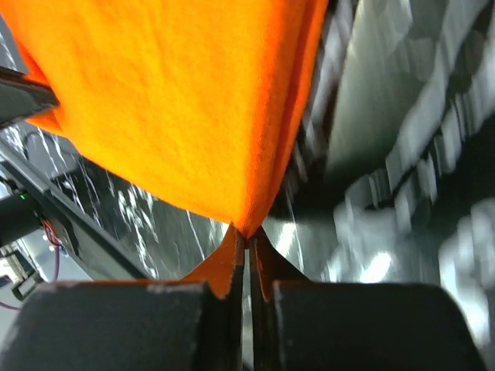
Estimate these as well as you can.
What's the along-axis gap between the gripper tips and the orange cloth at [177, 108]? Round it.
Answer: 5 cm.
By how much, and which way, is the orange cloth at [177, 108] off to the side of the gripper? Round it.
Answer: Left: 3 cm.
